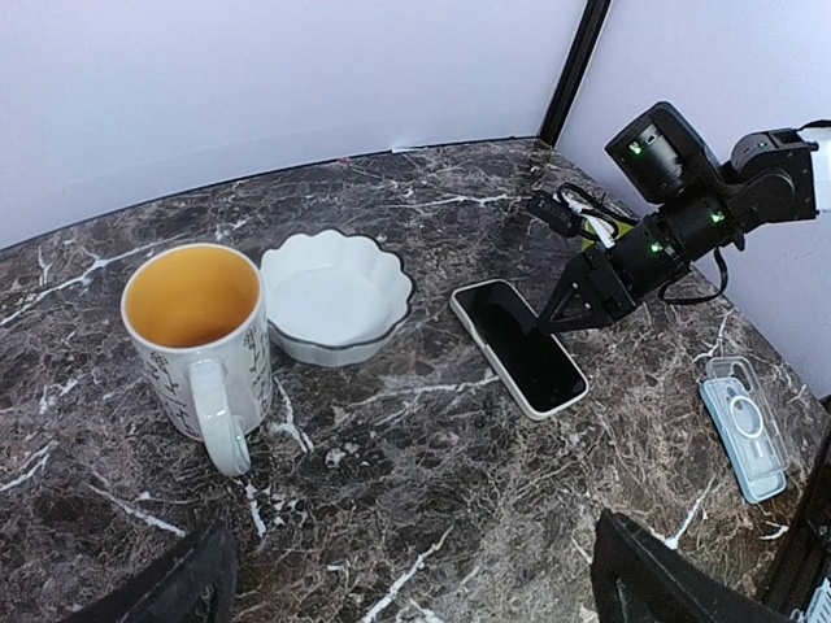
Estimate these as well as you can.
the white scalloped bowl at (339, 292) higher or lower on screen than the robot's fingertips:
higher
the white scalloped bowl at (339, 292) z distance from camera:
41 centimetres
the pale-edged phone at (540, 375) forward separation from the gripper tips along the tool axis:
27 centimetres
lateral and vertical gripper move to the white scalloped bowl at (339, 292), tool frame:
6 centimetres left and 6 centimetres down
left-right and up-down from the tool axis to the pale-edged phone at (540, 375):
12 centimetres right and 12 centimetres down
